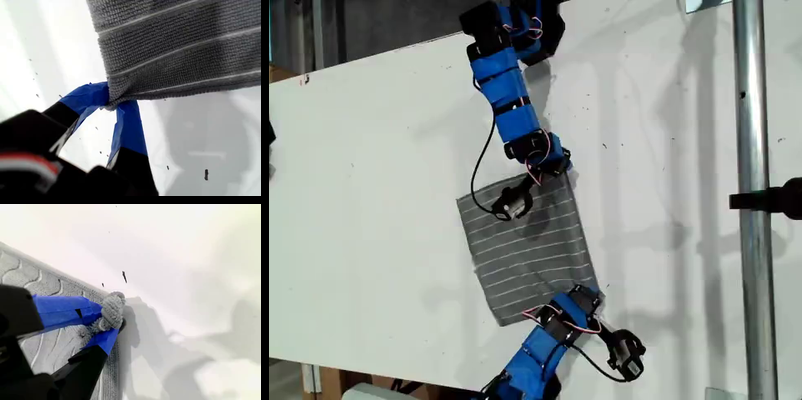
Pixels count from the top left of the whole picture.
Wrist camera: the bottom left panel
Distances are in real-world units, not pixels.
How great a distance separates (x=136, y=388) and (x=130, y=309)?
0.246 ft

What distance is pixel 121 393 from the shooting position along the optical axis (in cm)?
17.6

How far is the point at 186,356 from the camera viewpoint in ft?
0.472

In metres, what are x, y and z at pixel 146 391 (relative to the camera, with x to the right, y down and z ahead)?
(0.013, 0.080, 0.166)

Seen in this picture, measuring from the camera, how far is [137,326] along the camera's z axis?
15.4 cm

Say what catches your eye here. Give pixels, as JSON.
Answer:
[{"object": "towel", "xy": [24, 281]}]

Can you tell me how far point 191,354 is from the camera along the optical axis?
14.2 centimetres

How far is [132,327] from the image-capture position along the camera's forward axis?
0.157 m

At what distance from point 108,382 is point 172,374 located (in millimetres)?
62

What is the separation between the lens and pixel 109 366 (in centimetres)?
17.1

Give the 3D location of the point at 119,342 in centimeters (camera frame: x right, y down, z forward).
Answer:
(-1.1, 3.7, 16.5)

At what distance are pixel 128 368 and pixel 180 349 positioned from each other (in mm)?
53

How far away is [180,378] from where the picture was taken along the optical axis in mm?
150

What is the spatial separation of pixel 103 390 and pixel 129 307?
8.8 cm

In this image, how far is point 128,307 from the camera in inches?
6.10
